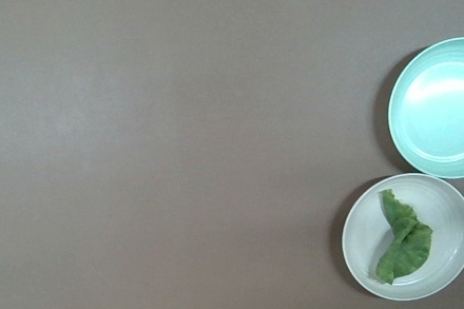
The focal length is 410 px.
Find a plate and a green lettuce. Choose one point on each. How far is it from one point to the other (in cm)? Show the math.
Plate: pixel (439, 206), depth ≈ 61.7 cm
Green lettuce: pixel (408, 249), depth ≈ 62.3 cm
Difference in the image plane ≈ 8.0 cm
Depth difference = 62.3 − 61.7 = 0.6 cm
Distance = √(difference in the image plane² + depth difference²) = √(8.0² + 0.6²) = 8.0 cm
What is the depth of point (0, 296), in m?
0.668
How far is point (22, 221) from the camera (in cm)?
64.7
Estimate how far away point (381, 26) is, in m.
0.587
